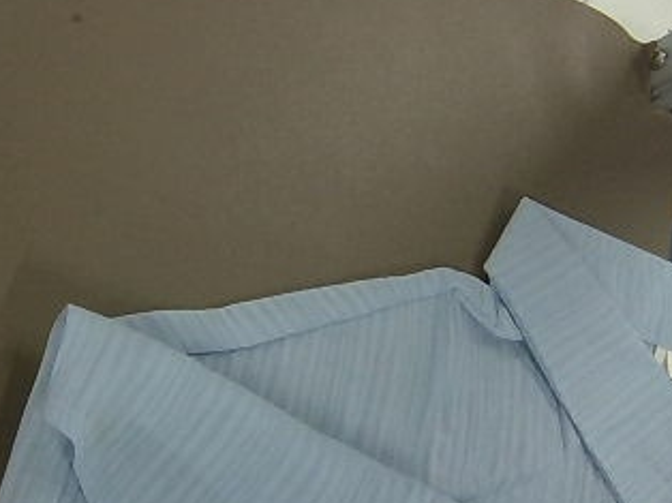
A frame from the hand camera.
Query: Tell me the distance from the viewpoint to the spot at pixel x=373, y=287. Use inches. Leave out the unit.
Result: 14.8
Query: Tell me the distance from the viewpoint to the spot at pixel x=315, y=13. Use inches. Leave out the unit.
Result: 15.6
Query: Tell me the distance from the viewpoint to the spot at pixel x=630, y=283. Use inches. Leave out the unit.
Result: 17.2
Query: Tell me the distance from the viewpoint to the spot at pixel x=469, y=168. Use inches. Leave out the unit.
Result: 16.3
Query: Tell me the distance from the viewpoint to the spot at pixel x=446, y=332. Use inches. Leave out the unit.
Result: 15.2
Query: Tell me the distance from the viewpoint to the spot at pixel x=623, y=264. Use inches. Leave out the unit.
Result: 17.2
